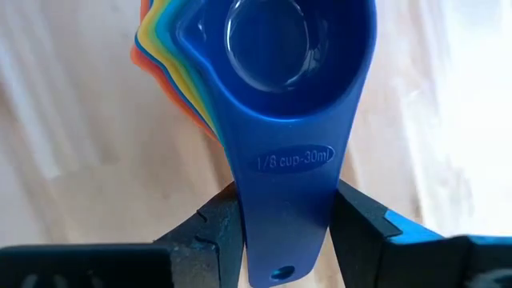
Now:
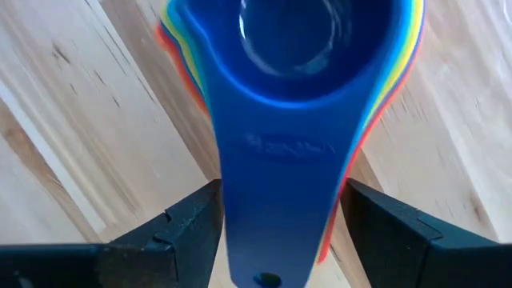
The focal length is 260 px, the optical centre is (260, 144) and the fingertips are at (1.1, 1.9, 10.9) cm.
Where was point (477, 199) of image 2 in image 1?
[418, 200]
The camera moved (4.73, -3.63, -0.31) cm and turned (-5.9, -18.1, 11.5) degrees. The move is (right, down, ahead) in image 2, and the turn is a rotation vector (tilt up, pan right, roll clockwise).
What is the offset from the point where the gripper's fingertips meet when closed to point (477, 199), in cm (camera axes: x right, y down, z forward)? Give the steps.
Same point in image 1: (418, 200)
Lens distortion: small
Without the rotation = (418, 200) rotated by (5.9, 18.1, -11.5) degrees = (568, 134)
Disparity in x = 568 - 477 = 91 px
Pixels from centre = 568 - 260 = 308 px
Depth = (focal length * move right - pixels from centre * move ahead) / disparity = (260 * 4.73 - 308 * (-0.31)) / 91 = (1229.8 - (-95.48)) / 91 = 1325.28 / 91 = 14.6 cm
Right of the camera = (x - centre x) * depth / focal length = (477 - 260) * 14.6 / 260 = 12.2 cm
Down from the camera = (y - centre y) * depth / focal length = (199 - 144) * 14.6 / 260 = 3.1 cm
Offset = (right, down, depth) - fingertips = (12.2, 3.1, 14.6) - (1.1, 1.9, 10.9) = (11.1, 1.2, 3.7) cm
Would closing now pinch that exact spot? no
